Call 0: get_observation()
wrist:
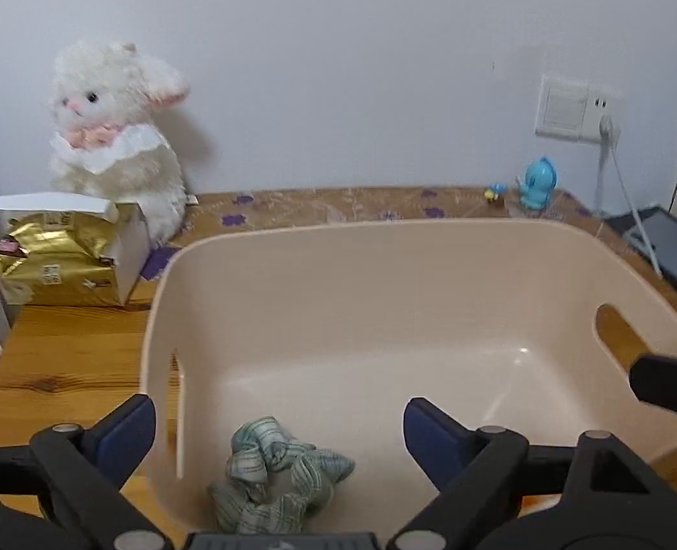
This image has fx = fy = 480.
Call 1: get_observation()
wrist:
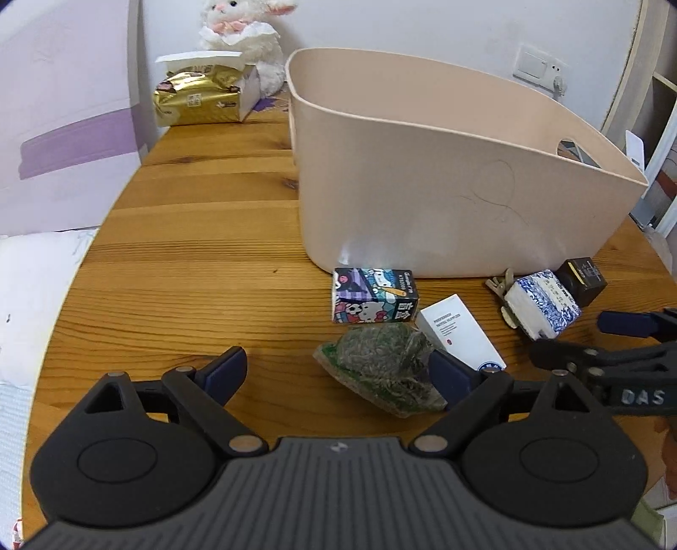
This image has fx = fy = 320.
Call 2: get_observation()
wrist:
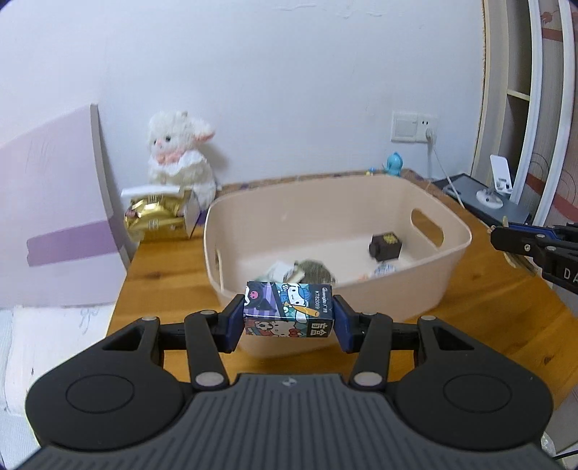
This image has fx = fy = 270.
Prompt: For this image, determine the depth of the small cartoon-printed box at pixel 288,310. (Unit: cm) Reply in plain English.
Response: The small cartoon-printed box at pixel 288,310 sits 13.5 cm from the camera.

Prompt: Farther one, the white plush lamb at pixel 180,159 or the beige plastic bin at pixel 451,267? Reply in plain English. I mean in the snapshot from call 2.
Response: For the white plush lamb at pixel 180,159 versus the beige plastic bin at pixel 451,267, the deeper object is the white plush lamb.

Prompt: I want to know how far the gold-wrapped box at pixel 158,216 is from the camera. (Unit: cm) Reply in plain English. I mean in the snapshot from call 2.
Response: The camera is separated from the gold-wrapped box at pixel 158,216 by 46.3 cm.

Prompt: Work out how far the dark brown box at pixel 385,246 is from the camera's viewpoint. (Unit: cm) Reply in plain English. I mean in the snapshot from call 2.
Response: From the look of it, the dark brown box at pixel 385,246 is 38.9 cm from the camera.

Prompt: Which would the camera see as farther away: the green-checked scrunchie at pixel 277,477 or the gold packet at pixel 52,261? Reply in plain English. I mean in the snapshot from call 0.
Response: Between the gold packet at pixel 52,261 and the green-checked scrunchie at pixel 277,477, the one that lies farther from the camera is the gold packet.

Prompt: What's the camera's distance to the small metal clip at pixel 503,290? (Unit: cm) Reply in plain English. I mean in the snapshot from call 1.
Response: Measured from the camera, the small metal clip at pixel 503,290 is 20.6 cm away.

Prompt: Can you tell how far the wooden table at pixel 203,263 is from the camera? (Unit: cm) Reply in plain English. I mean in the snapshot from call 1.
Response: The distance between the lens and the wooden table at pixel 203,263 is 21.3 cm.

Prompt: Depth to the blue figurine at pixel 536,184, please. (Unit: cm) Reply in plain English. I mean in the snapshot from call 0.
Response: The blue figurine at pixel 536,184 lies at roughly 61.5 cm from the camera.

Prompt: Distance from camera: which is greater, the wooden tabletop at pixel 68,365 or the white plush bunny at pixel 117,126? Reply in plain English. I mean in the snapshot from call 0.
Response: As for the wooden tabletop at pixel 68,365 and the white plush bunny at pixel 117,126, the farther away is the white plush bunny.

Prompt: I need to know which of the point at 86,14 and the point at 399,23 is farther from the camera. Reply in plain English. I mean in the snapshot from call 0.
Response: Given the point at 86,14 and the point at 399,23, the farther one from the lens is the point at 399,23.

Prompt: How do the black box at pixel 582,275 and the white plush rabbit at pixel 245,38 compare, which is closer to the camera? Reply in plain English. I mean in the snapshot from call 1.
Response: Comparing the black box at pixel 582,275 and the white plush rabbit at pixel 245,38, the smaller distance from the camera belongs to the black box.

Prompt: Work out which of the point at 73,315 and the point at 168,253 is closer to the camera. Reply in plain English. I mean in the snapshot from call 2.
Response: Out of the point at 73,315 and the point at 168,253, closest to the camera is the point at 168,253.

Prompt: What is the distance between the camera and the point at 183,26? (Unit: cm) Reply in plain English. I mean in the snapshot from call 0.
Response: The range from the camera to the point at 183,26 is 48.3 cm.

